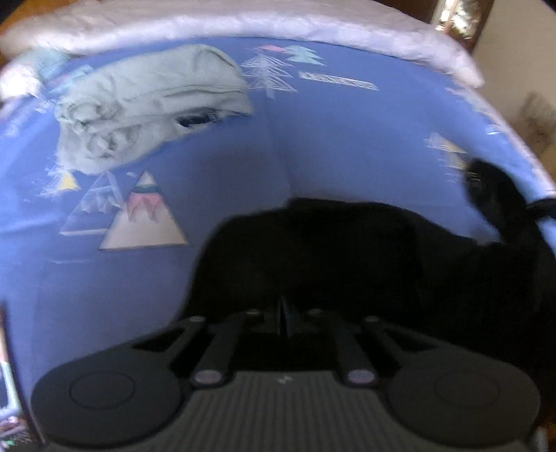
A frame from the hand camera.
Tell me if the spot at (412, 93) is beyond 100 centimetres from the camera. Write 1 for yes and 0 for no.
0

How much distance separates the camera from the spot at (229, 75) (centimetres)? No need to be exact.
29 centimetres.

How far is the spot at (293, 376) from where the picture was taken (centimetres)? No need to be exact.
6 centimetres.

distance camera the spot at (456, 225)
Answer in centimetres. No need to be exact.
27 centimetres.

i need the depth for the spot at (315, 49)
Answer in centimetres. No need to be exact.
54 centimetres.

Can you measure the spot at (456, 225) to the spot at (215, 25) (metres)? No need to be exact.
0.73 metres.

